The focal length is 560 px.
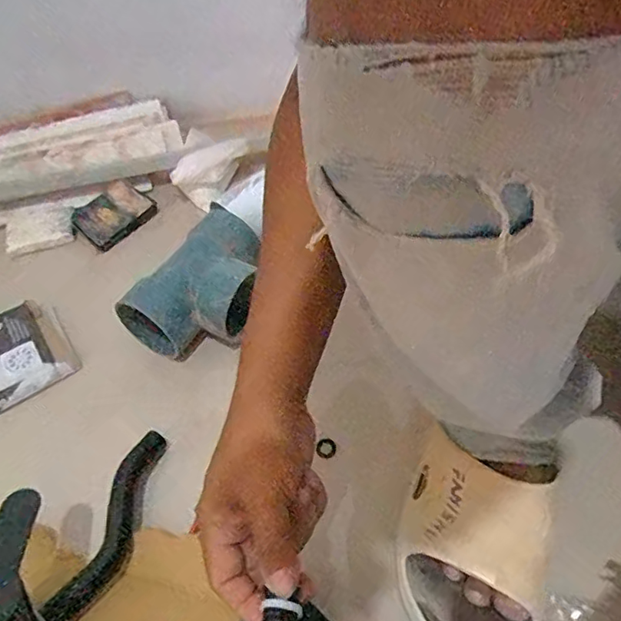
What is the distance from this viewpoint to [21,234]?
71.9 cm

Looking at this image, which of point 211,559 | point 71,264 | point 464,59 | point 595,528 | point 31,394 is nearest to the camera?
point 464,59

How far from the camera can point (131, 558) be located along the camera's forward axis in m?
0.45

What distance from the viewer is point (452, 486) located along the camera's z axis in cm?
42.7

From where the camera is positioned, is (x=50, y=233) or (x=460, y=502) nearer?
(x=460, y=502)

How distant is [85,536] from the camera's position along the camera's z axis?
49.6 cm

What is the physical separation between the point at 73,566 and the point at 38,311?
286mm

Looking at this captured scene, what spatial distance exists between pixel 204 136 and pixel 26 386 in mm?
438

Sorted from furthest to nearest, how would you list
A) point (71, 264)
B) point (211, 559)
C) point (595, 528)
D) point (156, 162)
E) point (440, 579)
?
point (156, 162) > point (71, 264) > point (595, 528) > point (440, 579) > point (211, 559)

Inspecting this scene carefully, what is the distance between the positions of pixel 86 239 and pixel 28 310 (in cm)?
13.0

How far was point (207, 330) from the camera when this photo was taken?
0.57m

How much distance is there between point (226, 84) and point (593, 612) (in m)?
0.81

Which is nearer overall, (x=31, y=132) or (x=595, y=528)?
(x=595, y=528)

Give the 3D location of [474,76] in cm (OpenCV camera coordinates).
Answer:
(4.4, -6.3, 15.1)

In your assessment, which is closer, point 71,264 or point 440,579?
point 440,579

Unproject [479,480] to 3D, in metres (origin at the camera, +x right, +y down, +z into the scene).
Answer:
(0.128, 0.129, 0.422)

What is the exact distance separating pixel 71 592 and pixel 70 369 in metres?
0.24

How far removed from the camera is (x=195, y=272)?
58.1cm

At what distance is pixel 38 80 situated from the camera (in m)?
0.68

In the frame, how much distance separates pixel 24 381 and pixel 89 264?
0.18 m

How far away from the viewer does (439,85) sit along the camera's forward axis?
0.16 metres

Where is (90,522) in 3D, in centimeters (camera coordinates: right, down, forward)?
(-19.9, 19.1, 50.3)

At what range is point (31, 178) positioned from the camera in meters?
0.77
